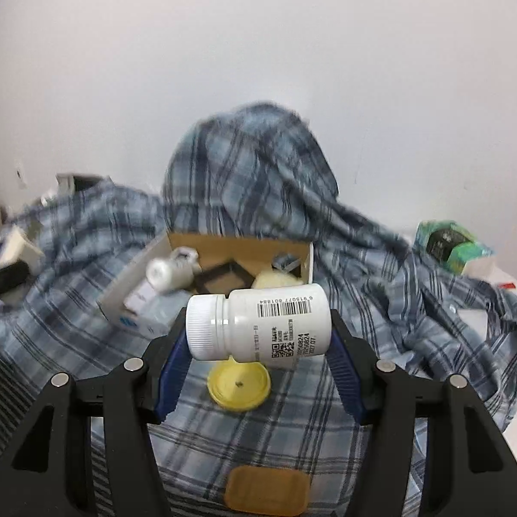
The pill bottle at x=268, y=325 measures 3.0 cm across.
